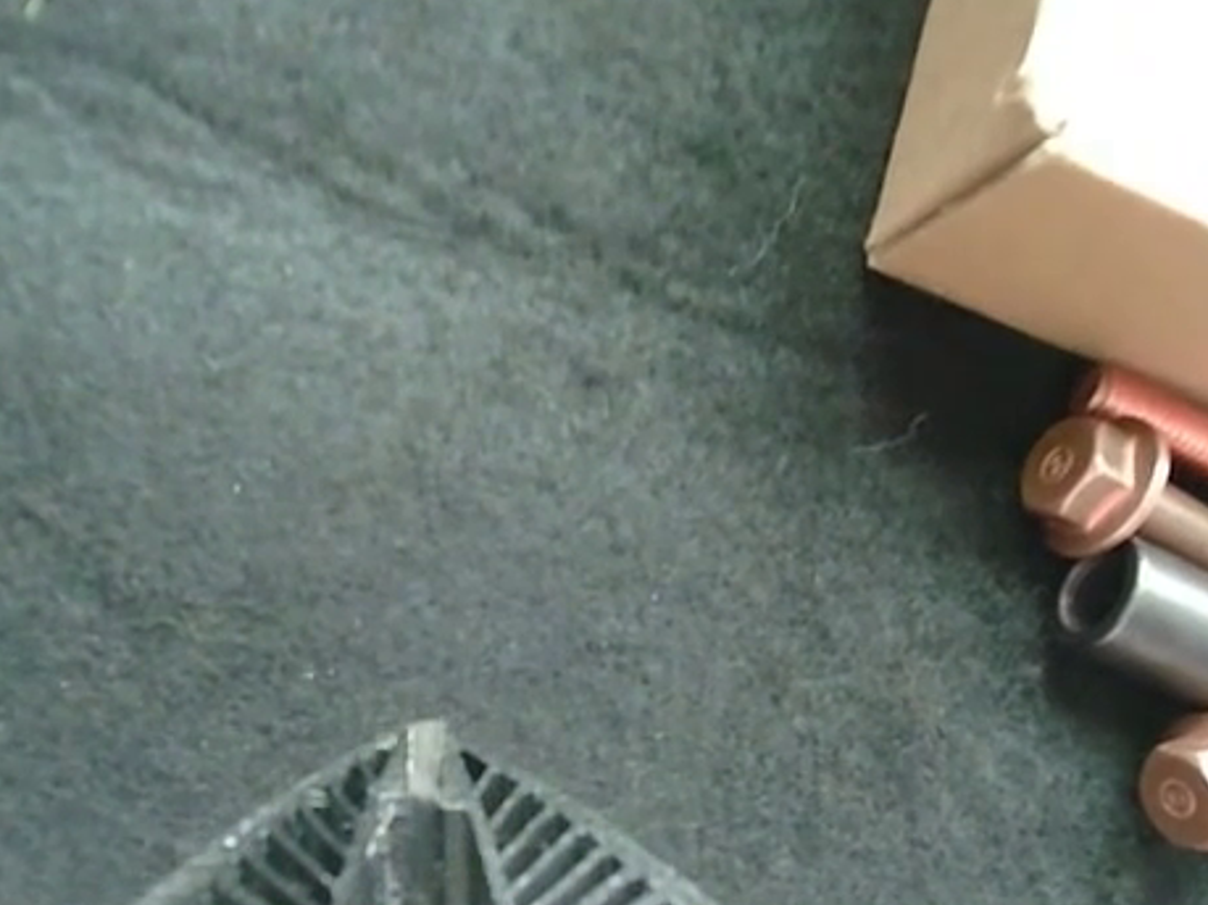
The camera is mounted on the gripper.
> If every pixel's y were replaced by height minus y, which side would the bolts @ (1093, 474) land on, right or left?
right
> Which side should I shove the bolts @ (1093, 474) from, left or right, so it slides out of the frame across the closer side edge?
left
